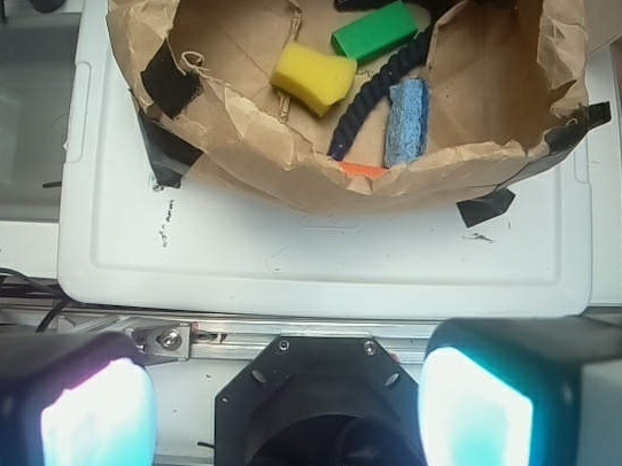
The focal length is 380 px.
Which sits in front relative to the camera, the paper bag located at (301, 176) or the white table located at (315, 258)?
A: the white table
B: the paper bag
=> B
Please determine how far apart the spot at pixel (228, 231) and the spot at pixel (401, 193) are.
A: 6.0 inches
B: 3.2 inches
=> A
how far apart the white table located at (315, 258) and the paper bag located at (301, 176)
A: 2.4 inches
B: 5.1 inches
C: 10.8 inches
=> B
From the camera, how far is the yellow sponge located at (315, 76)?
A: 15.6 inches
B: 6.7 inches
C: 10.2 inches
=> C
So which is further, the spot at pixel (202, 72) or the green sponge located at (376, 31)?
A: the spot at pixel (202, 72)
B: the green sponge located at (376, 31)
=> B
